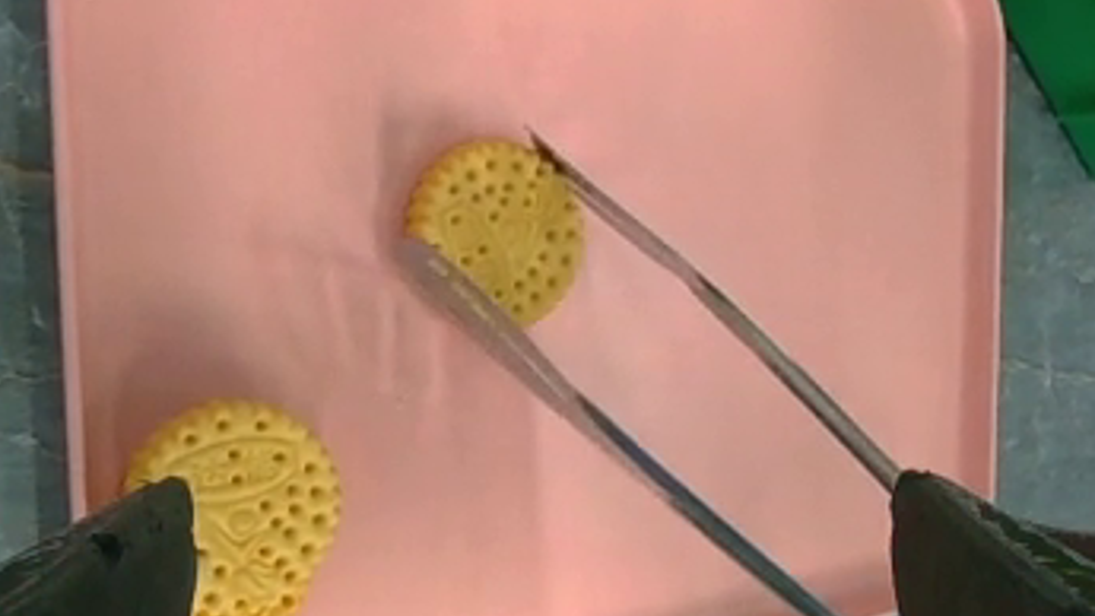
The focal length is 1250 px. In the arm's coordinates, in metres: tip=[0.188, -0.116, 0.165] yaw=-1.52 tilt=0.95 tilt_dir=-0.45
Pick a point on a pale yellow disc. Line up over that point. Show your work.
Pale yellow disc: at (258, 471)
Going straight down, the gripper lands at: (157, 396)
Gap right in the picture ≈ 0.015 m
Gap up in the picture ≈ -0.016 m
Picture right, in the arm's axes = (cos(yaw), sin(yaw)) = (cos(-1.52), sin(-1.52)) = (0.051, -0.999)
Picture up, in the arm's axes = (-sin(yaw), cos(yaw)) = (0.999, 0.051)
Move = gap right × picture right + gap up × picture up = 0.015 × (0.051, -0.999) + (-0.016) × (0.999, 0.051) = (-0.015, -0.016) m
New position = tip + move = (0.188, -0.116) + (-0.015, -0.016) = (0.173, -0.132) m
Length of the move = √((-0.015)² + (-0.016)²) = 0.022 m
Lined up to begin with (within 0.02 m)? 0.022 ≥ 0.02, so no
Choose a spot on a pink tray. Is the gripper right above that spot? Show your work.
Pink tray: at (293, 11)
Going straight down, the gripper lands at: (157, 396)
Gap right in the picture ≈ 0.034 m
Gap up in the picture ≈ 0.088 m
Picture right, in the arm's axes = (cos(yaw), sin(yaw)) = (cos(-1.52), sin(-1.52)) = (0.051, -0.999)
Picture up, in the arm's axes = (-sin(yaw), cos(yaw)) = (0.999, 0.051)
Move = gap right × picture right + gap up × picture up = 0.034 × (0.051, -0.999) + 0.088 × (0.999, 0.051) = (0.090, -0.029) m
New position = tip + move = (0.188, -0.116) + (0.090, -0.029) = (0.278, -0.145) m
Length of the move = √(0.090² + (-0.029)²) = 0.095 m
Lined up (within 0.02 m)? 0.095 ≥ 0.02, so no
